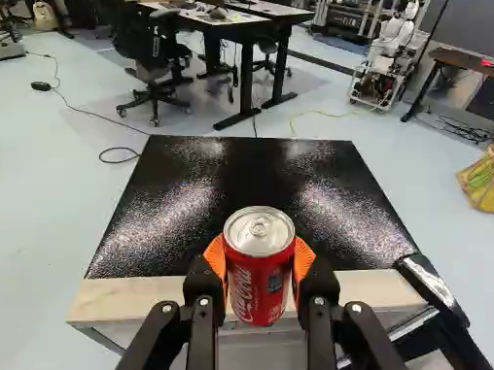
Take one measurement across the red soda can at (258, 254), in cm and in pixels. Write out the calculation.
Physical span ≈ 10.6 cm
Opposite edges: (258, 206), (258, 323)
Span in pixels = 323 - 206 = 117 px
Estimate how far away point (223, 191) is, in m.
0.411
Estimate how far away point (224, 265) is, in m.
0.151
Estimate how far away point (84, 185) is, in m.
1.467
